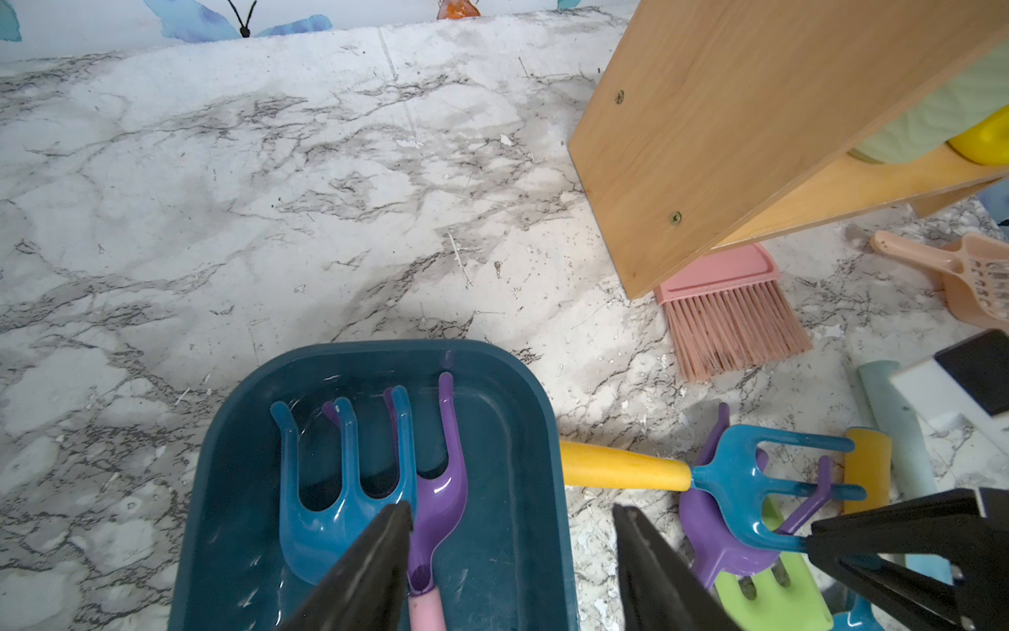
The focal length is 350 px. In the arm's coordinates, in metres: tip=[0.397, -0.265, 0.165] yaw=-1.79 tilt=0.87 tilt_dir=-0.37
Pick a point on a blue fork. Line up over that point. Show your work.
Blue fork: pixel (325, 535)
Spot straight below the gripper: (472, 495)
Gap right in the picture ~ -0.077 m
Gap up in the picture ~ -0.015 m
Picture right, in the arm's axes = (cos(yaw), sin(yaw)) = (cos(-1.79), sin(-1.79)) = (-0.217, -0.976)
Picture up, in the arm's axes = (-sin(yaw), cos(yaw)) = (0.976, -0.217)
Move = gap right * picture right + gap up * picture up = -0.077 * (-0.217, -0.976) + (-0.015) * (0.976, -0.217) = (0.002, 0.078) m
Target = tip + move = (0.397, -0.265) + (0.002, 0.078) = (0.399, -0.187) m
Length of the move = sqrt(0.002**2 + 0.078**2) = 0.078 m
Lined up already (within 0.02 m)? 0.078 >= 0.02, so no
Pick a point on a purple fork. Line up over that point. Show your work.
Purple fork: pixel (442, 480)
Spot straight below the gripper: (472, 495)
Gap right in the picture ~ -0.019 m
Gap up in the picture ~ 0.008 m
Picture right, in the arm's axes = (cos(yaw), sin(yaw)) = (cos(-1.79), sin(-1.79)) = (-0.217, -0.976)
Picture up, in the arm's axes = (-sin(yaw), cos(yaw)) = (0.976, -0.217)
Move = gap right * picture right + gap up * picture up = -0.019 * (-0.217, -0.976) + 0.008 * (0.976, -0.217) = (0.012, 0.017) m
Target = tip + move = (0.397, -0.265) + (0.012, 0.017) = (0.409, -0.248) m
Length of the move = sqrt(0.012**2 + 0.017**2) = 0.021 m
Lined up already (within 0.02 m)? 0.021 >= 0.02, so no
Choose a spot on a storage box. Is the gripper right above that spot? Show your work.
Storage box: pixel (513, 448)
Spot straight below the gripper: (472, 495)
Gap right in the picture ~ 0.025 m
Gap up in the picture ~ 0.025 m
Picture right, in the arm's axes = (cos(yaw), sin(yaw)) = (cos(-1.79), sin(-1.79)) = (-0.217, -0.976)
Picture up, in the arm's axes = (-sin(yaw), cos(yaw)) = (0.976, -0.217)
Move = gap right * picture right + gap up * picture up = 0.025 * (-0.217, -0.976) + 0.025 * (0.976, -0.217) = (0.019, -0.030) m
Target = tip + move = (0.397, -0.265) + (0.019, -0.030) = (0.416, -0.295) m
Length of the move = sqrt(0.019**2 + (-0.030)**2) = 0.036 m
Lined up (within 0.02 m)? 0.036 >= 0.02, so no
